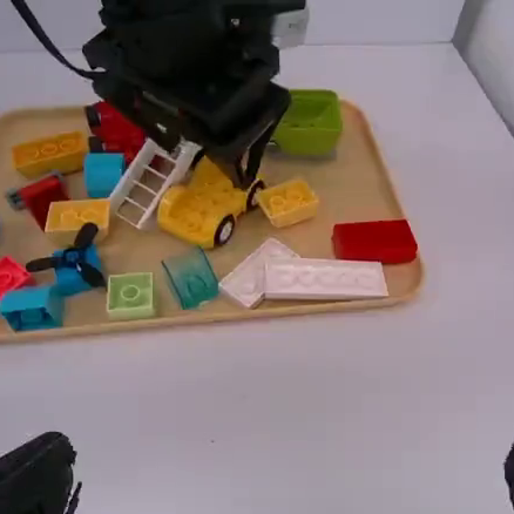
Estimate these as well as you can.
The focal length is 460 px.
Which way should the end effector shift to line up with the red brick seen at column 373, row 241, left or right?
A. left
B. right
Answer: B
How far is the red brick seen at column 373, row 241 beyond where the jaws currently end, along the gripper axis?
A. 28.9 cm
B. 43.9 cm
C. 66.8 cm
D. 101.6 cm
Answer: A
